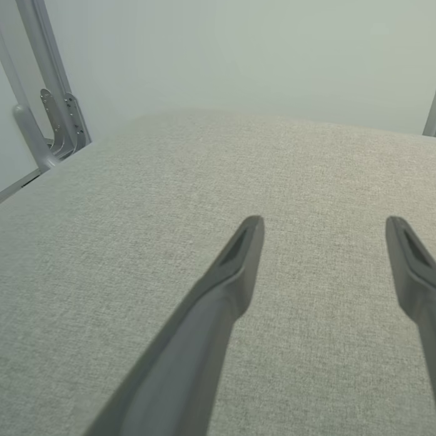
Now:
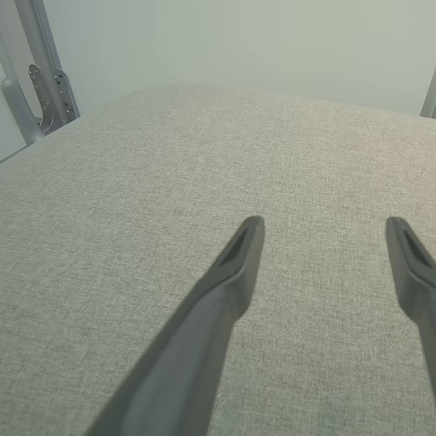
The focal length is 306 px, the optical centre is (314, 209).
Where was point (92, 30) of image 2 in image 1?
[99, 55]
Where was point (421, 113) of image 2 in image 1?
[424, 132]
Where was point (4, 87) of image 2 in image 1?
[15, 113]
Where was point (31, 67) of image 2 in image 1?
[42, 91]
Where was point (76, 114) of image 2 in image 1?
[87, 138]
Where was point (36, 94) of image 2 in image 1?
[47, 118]
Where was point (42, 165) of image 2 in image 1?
[41, 205]
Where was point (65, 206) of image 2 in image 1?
[59, 249]
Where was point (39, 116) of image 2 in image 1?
[50, 137]
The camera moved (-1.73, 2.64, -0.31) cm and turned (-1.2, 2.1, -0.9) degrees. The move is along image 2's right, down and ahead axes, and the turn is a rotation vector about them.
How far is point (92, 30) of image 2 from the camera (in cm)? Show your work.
In image 1: (99, 55)
Lens distortion: too large to triangulate
Depth ≈ 74.0 cm
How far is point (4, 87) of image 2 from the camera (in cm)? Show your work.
In image 1: (15, 113)
Lens distortion: too large to triangulate
Depth ≈ 66.9 cm
